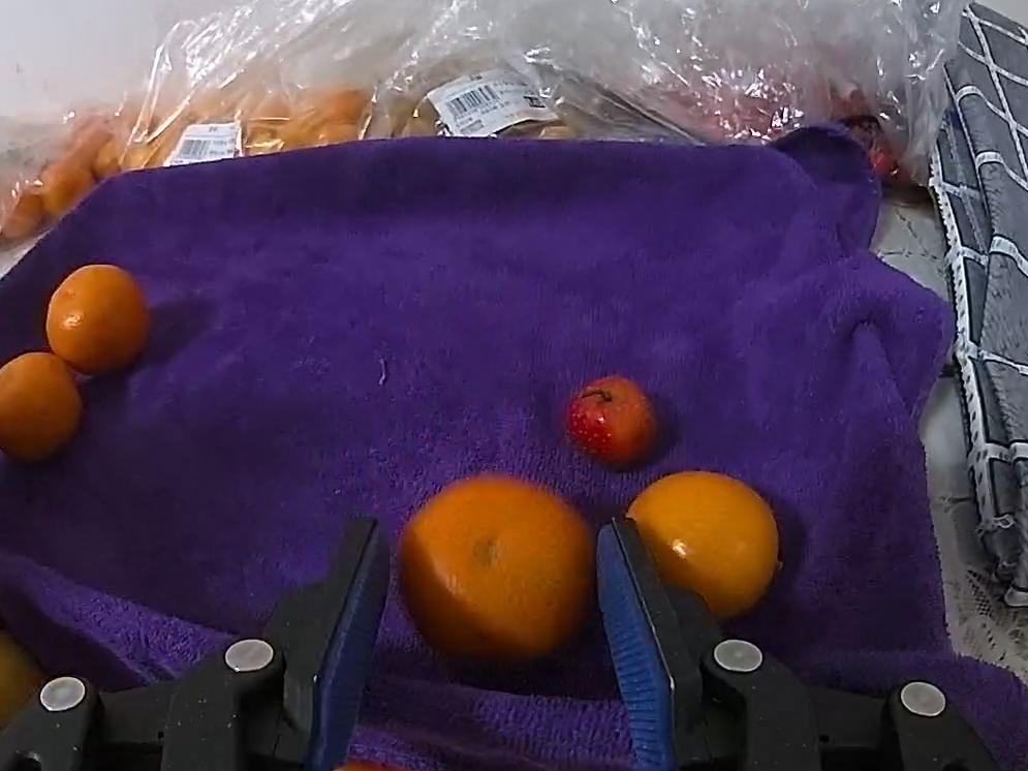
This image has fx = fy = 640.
What's the small red fruit at (610, 420)'s width?
Answer:
0.9 inches
From where the camera stands, is the purple towel at (377, 290) or the small red fruit at (610, 420) closer?
Answer:
the small red fruit
